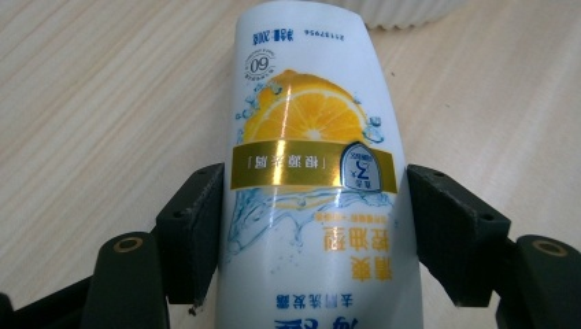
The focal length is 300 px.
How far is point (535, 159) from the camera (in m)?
0.13
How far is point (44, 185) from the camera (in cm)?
12.2
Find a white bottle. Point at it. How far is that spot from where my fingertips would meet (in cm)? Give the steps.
Where the fingertips would meet: at (315, 184), depth ≈ 11.4 cm
White bottle: at (315, 199), depth ≈ 7.0 cm
Forward = object depth − fingertip depth = 7.0 − 11.4 = -4.4 cm
Right of the fingertips ≈ -0.4 cm
Down from the fingertips ≈ 0.1 cm
Distance = √(forward² + right² + down²) = √((-4.4)² + (-0.4)² + 0.1²) = 4.4 cm
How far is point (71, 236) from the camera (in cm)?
11.7
